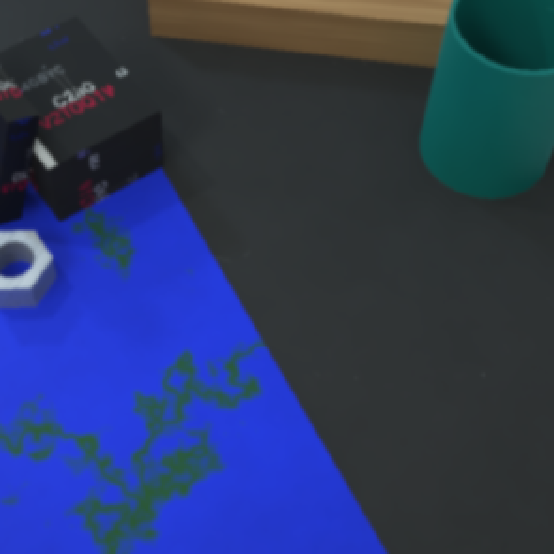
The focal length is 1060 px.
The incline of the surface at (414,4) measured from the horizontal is 0°.
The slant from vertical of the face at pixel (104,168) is 0°.
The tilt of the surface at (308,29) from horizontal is 90°.
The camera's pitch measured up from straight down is 33°.
